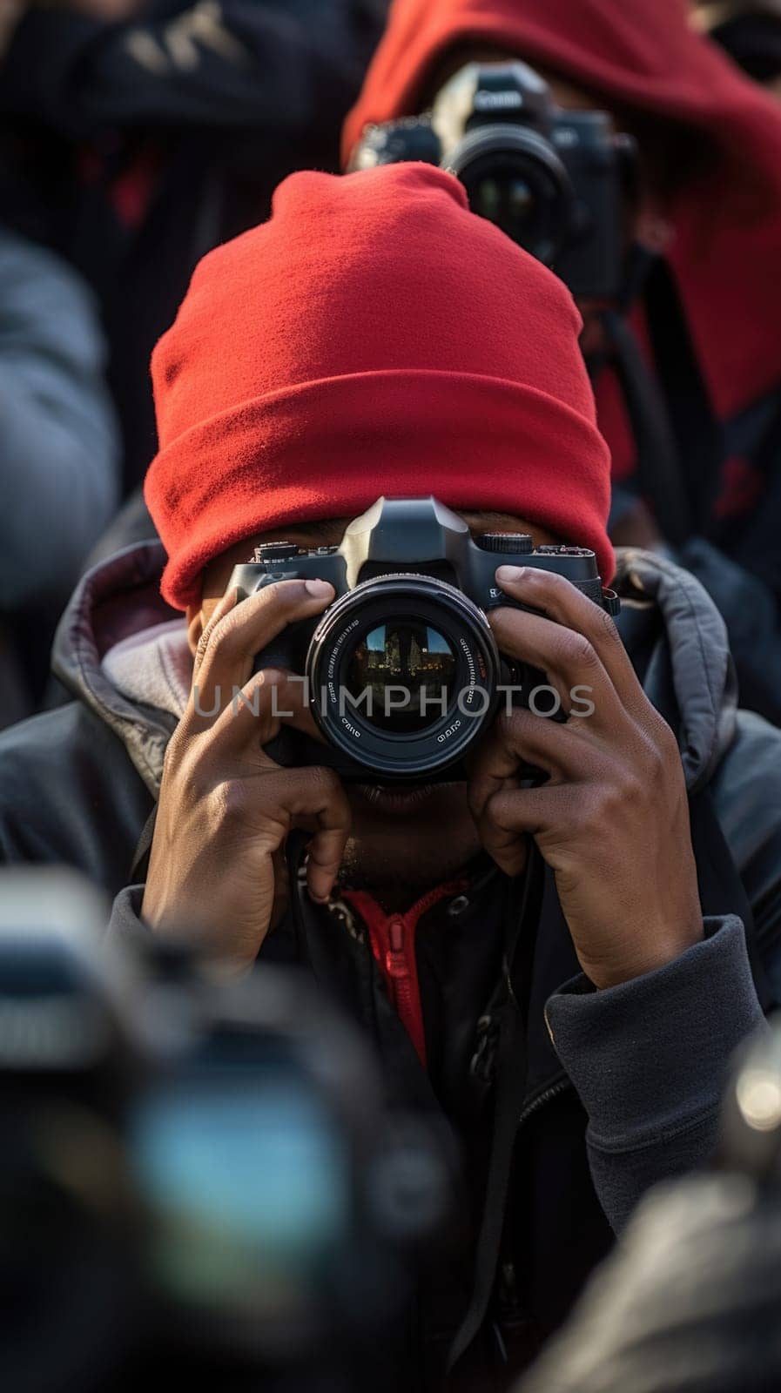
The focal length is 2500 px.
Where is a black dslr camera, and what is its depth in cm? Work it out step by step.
Pixel: (406, 640)
Opposite edges: (274, 757), (522, 534)
Apparent size = √((522 − 274)² + (757 − 534)²) = 334 px
True size ≈ 13.2 cm
Distance = focal length × true size ÷ apparent size = 2500 × 13.2 ÷ 334 = 98.8 cm
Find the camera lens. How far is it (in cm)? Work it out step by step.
Pixel: (402, 675)
Opposite edges: (392, 779), (413, 575)
Apparent size = √((413 − 392)² + (779 − 575)²) = 205 px
True size ≈ 8.1 cm
Distance = focal length × true size ÷ apparent size = 2500 × 8.1 ÷ 205 = 98.8 cm
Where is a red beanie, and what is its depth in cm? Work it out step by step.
Pixel: (371, 373)
Opposite edges: (158, 399), (579, 353)
Apparent size = √((579 − 158)² + (399 − 353)²) = 424 px
True size ≈ 18.5 cm
Distance = focal length × true size ÷ apparent size = 2500 × 18.5 ÷ 424 = 109.1 cm
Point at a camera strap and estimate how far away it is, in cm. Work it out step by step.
Pixel: (506, 1091)
Opposite edges: (451, 1371), (535, 844)
Apparent size = √((535 − 451)² + (1371 − 844)²) = 534 px
True size ≈ 21.9 cm
Distance = focal length × true size ÷ apparent size = 2500 × 21.9 ÷ 534 = 102.5 cm
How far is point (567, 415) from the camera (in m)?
1.107
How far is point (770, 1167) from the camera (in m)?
0.637
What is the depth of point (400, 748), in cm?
98.7
